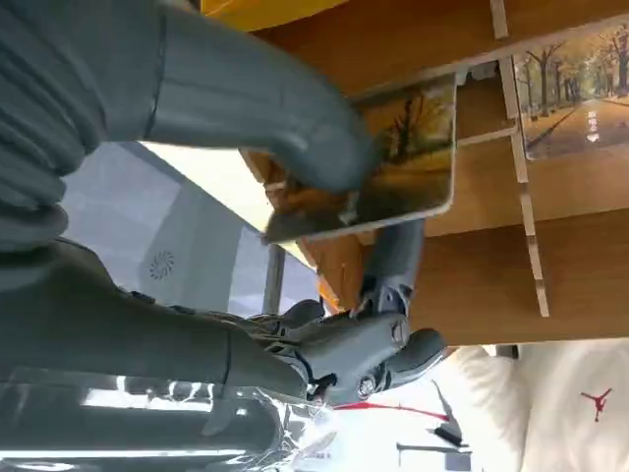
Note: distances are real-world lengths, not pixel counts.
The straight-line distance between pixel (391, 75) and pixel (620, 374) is 81.4 cm.
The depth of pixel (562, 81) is 16.1 cm.
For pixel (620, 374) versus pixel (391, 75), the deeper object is pixel (620, 374).
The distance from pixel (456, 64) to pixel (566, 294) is 12.9 cm.
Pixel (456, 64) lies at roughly 12.6 cm from the camera.
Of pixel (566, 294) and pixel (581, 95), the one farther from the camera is pixel (566, 294).
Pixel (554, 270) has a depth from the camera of 19.8 cm.
